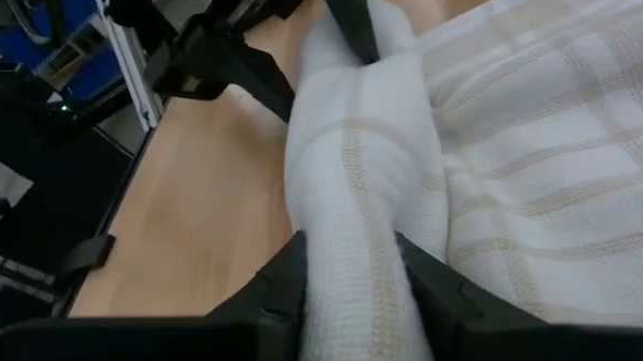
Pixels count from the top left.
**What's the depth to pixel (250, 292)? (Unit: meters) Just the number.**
0.07

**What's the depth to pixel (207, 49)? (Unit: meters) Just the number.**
0.19

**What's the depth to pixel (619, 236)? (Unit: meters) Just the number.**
0.11

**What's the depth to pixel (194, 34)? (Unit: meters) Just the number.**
0.19

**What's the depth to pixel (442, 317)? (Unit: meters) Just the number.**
0.06

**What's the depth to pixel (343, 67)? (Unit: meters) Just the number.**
0.17

